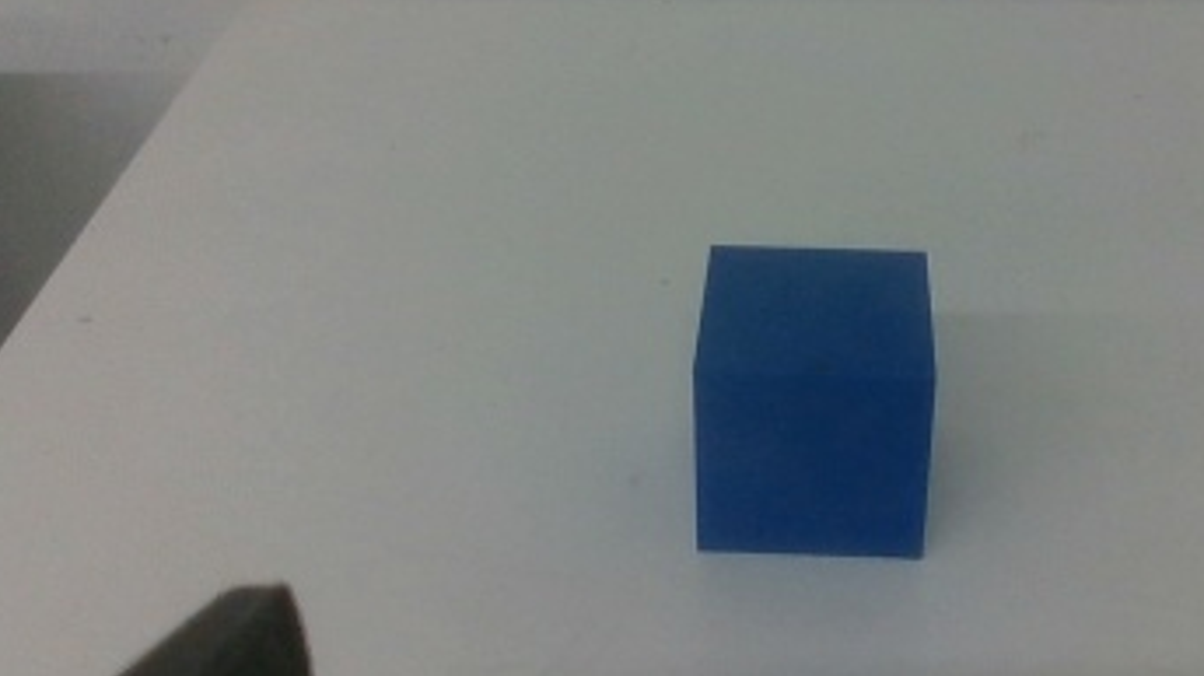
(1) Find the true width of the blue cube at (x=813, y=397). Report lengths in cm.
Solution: 4.9 cm
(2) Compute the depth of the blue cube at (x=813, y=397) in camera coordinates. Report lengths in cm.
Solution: 32.7 cm
